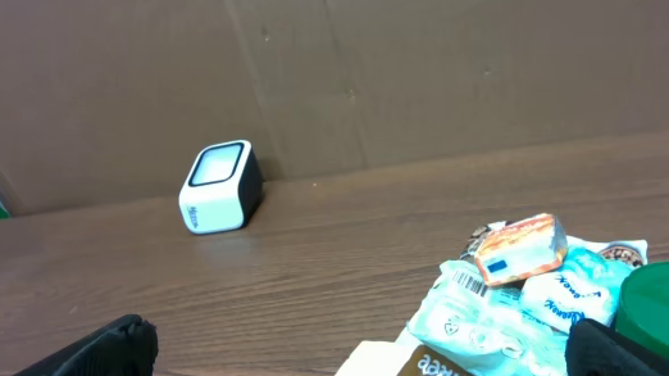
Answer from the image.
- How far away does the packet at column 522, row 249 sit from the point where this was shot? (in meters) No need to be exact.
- ~0.26 m.
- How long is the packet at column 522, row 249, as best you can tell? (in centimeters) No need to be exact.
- ~6 cm.
